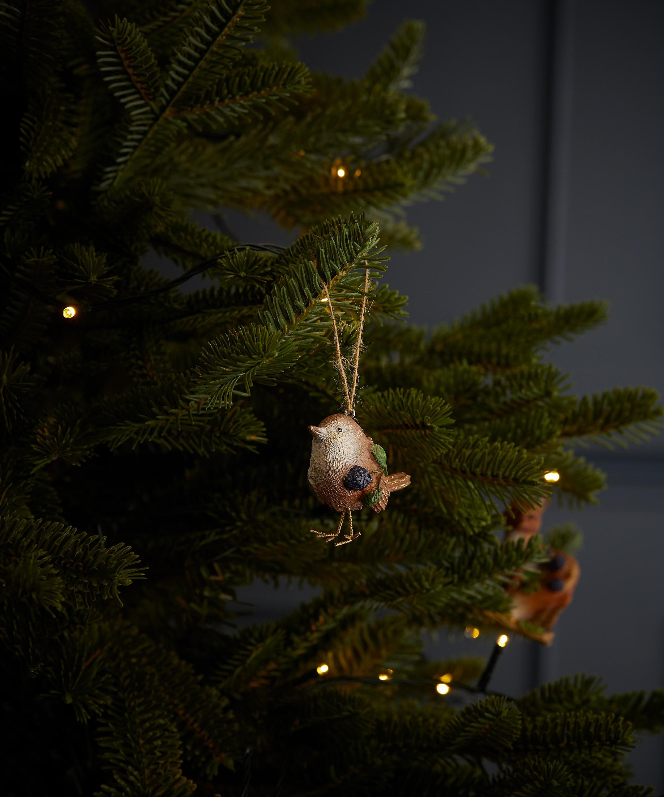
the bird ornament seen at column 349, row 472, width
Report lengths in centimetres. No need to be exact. 5 cm.
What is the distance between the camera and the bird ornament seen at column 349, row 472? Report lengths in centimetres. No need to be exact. 43 cm.
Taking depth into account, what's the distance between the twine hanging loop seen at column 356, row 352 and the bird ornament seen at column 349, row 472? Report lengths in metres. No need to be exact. 0.06 m.
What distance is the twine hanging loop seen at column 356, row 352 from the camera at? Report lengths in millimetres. 440 mm.
